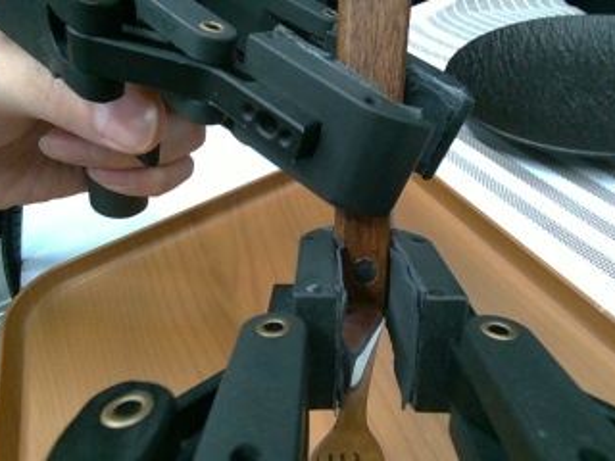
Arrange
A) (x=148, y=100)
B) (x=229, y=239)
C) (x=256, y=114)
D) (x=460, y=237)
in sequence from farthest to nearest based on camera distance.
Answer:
(x=229, y=239), (x=460, y=237), (x=148, y=100), (x=256, y=114)

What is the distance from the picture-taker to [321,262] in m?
0.079

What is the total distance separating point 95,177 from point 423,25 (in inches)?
16.35

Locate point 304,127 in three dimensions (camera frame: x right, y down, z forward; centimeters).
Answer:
(-0.1, -2.0, 8.2)

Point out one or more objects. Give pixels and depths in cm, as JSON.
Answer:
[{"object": "fork", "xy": [366, 239], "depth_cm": 8.5}]

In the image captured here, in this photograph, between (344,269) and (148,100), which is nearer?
(344,269)

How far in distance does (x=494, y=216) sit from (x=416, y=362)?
20.5 centimetres

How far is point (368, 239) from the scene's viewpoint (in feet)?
0.278

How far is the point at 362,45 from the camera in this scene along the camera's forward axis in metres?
0.082

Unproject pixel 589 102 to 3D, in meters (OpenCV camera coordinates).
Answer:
(0.208, -0.094, 0.300)

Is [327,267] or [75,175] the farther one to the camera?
[75,175]

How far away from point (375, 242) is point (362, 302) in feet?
0.045

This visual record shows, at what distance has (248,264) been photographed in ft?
0.836

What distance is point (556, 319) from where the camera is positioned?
7.66 inches

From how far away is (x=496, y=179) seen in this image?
0.894 feet

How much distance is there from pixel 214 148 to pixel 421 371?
0.318m

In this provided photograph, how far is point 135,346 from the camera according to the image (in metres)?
0.228

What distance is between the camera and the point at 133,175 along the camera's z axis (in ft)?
0.564
